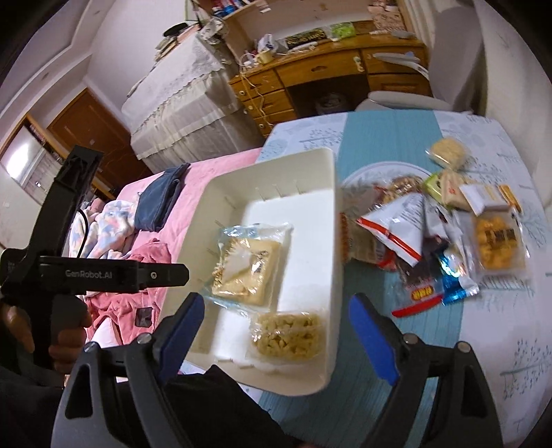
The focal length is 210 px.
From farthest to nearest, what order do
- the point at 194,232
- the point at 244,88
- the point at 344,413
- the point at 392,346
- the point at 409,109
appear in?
the point at 244,88 → the point at 409,109 → the point at 194,232 → the point at 344,413 → the point at 392,346

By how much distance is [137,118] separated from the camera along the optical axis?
1.578 meters

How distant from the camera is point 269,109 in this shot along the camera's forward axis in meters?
1.194

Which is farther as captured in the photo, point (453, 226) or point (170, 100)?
point (170, 100)

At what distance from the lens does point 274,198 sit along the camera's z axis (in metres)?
0.398

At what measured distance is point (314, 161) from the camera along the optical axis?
0.308 metres

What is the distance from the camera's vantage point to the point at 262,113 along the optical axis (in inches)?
48.80

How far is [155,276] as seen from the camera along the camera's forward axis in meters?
0.132

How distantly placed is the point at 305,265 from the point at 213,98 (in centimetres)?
136.0

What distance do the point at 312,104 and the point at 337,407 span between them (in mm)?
1659

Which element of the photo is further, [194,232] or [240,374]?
[194,232]

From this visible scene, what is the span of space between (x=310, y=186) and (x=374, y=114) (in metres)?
0.283

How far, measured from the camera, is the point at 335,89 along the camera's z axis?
129.6 centimetres

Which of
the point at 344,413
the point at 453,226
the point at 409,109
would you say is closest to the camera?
the point at 344,413

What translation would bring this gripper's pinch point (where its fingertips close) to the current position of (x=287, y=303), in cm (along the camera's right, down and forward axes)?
(1.5, 5.6, 15.3)

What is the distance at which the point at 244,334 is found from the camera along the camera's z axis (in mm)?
284

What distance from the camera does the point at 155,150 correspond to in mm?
1743

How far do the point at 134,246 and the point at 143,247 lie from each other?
0.245 m

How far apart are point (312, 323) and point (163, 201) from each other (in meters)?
0.877

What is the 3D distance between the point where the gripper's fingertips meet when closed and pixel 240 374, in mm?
152

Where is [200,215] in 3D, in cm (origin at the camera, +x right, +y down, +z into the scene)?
(-13.5, -3.8, 35.6)

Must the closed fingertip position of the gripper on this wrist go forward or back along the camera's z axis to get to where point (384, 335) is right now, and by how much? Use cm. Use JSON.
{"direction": "back", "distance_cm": 5.7}

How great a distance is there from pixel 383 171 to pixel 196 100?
1.383 metres

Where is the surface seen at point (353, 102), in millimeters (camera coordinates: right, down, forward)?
(596, -1048, 1321)

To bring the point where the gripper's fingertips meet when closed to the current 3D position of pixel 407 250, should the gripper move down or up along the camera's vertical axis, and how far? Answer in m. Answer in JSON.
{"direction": "up", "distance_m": 0.023}

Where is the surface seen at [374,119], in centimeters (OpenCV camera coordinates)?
(23.0, -27.8, 40.2)

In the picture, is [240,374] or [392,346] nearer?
[392,346]
